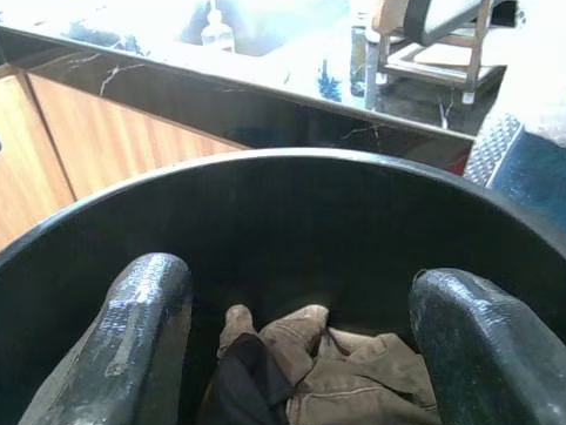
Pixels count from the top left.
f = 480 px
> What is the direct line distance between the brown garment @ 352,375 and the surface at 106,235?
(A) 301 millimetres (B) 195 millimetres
B
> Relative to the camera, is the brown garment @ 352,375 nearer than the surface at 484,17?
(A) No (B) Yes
B
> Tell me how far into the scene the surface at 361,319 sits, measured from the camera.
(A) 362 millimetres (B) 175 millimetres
A
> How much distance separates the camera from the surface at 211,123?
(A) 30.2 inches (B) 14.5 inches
A
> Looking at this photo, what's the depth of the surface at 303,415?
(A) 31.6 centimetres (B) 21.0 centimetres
A
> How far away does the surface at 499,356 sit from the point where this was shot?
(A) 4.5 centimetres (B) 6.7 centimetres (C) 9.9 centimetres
B
